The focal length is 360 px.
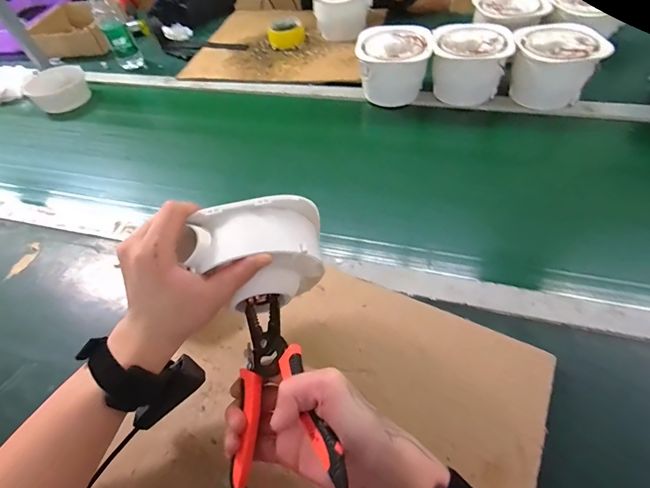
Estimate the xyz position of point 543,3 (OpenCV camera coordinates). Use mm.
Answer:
(433, -476, 717)

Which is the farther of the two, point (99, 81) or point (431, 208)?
point (99, 81)

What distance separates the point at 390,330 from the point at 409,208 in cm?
29.5

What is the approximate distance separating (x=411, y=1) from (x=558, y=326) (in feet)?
2.92

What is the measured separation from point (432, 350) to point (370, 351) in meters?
0.07

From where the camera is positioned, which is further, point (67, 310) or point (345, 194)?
point (345, 194)

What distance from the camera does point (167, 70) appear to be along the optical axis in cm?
93.1

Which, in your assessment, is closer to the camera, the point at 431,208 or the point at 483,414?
the point at 483,414

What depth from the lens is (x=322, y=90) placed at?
78.9cm

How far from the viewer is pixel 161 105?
2.585ft

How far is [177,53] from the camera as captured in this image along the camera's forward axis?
3.132 ft

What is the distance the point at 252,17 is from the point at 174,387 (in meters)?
1.11

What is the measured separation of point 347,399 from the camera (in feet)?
0.81

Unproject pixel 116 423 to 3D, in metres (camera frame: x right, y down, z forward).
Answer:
(-0.187, 0.161, 0.324)

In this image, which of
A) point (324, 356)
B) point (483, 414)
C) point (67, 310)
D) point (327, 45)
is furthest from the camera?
point (327, 45)

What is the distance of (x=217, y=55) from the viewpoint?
3.032ft

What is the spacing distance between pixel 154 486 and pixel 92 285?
1.065 ft

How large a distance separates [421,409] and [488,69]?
584 millimetres

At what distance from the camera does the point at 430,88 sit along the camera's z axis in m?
0.74

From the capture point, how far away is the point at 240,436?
297mm

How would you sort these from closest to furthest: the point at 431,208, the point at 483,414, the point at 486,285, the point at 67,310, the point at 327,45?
the point at 483,414, the point at 486,285, the point at 67,310, the point at 431,208, the point at 327,45

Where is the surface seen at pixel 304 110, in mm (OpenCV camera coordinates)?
(-41, -264, 713)

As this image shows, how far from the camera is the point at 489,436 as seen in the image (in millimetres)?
347
